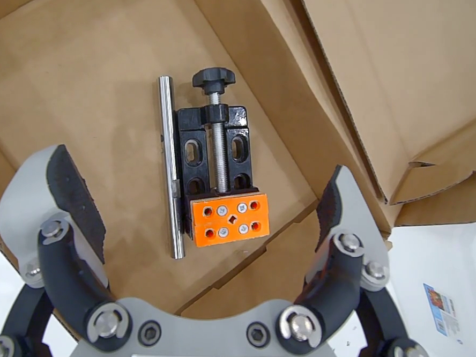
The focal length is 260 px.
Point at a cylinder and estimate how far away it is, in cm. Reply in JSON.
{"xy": [172, 178], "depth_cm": 20.7}
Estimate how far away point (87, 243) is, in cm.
8.9
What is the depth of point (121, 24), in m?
0.212
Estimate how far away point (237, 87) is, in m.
0.234
